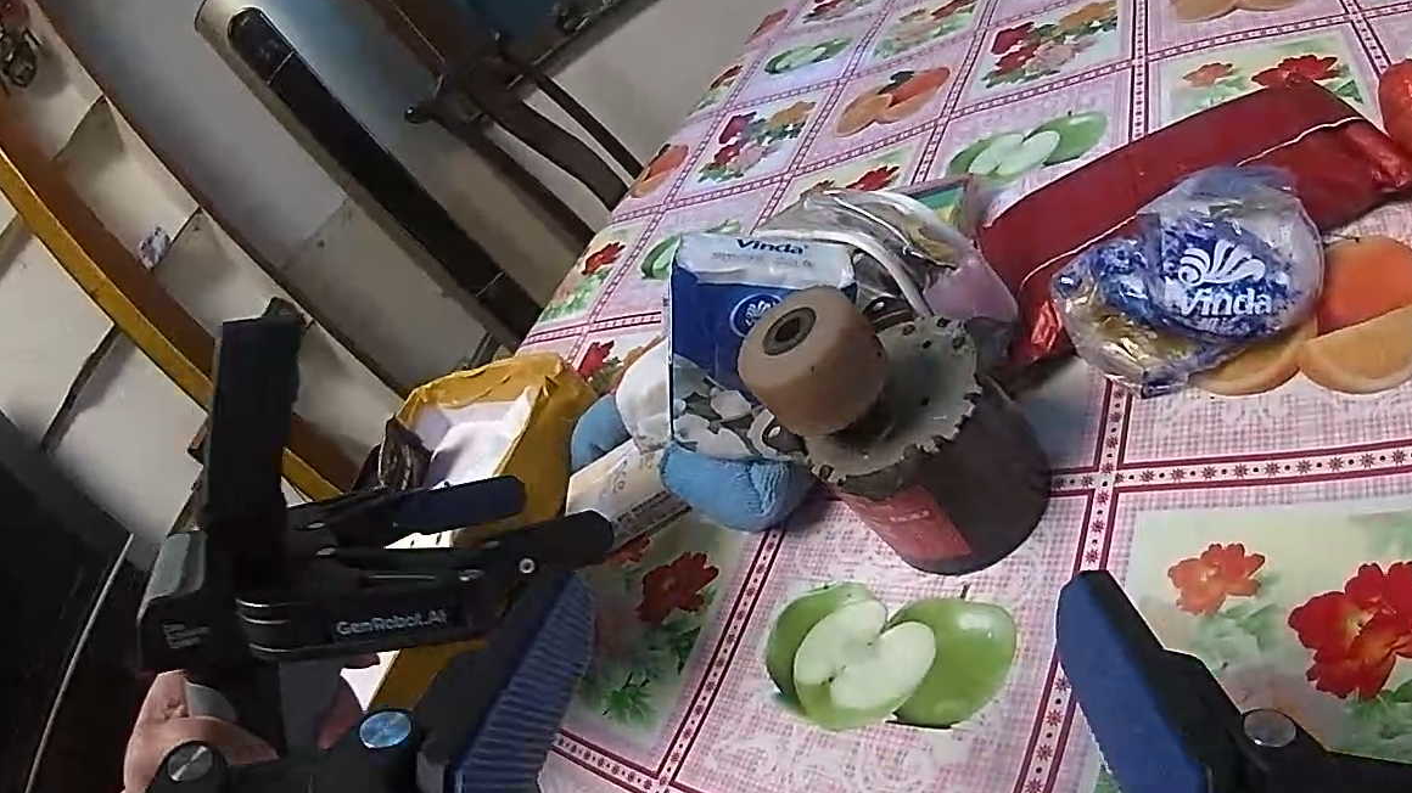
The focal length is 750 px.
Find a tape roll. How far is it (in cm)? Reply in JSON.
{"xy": [811, 349], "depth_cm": 16.9}
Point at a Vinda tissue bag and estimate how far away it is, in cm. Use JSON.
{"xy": [1194, 276], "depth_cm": 18.8}
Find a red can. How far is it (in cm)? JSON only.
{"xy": [939, 489], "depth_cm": 18.7}
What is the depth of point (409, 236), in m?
1.796
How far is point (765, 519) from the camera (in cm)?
25.2
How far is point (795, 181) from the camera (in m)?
0.470
